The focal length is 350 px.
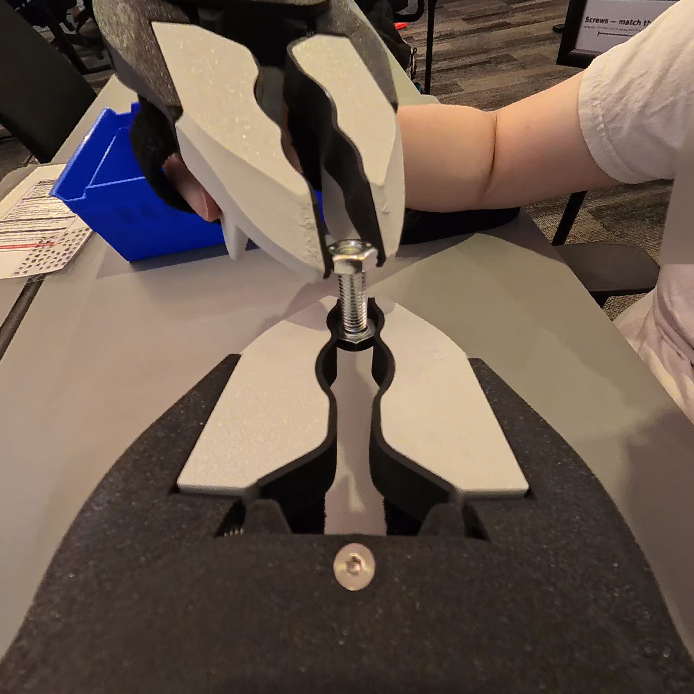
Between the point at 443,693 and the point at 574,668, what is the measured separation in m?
0.016

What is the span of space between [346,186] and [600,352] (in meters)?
0.284

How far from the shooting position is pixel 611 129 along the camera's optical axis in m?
0.246

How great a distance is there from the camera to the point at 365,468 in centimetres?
26.2

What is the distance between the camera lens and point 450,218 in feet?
1.225

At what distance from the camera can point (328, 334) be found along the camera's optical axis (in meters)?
0.105

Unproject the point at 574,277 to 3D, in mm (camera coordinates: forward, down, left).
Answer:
(332, -70, -225)

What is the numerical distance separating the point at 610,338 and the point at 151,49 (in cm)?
35.2

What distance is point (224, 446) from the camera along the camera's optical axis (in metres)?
0.073

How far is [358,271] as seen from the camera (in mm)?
94

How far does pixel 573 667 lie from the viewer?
0.043 metres

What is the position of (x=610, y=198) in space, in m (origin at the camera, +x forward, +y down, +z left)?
(1.407, -0.642, -1.132)

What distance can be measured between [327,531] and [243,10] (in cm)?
27.2

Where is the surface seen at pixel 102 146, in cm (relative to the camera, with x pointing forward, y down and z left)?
(42.7, -25.1, 30.2)

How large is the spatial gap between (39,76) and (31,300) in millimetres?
981

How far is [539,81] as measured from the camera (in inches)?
80.45

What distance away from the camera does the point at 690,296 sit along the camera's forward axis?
0.881ft

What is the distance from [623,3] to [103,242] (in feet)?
2.715
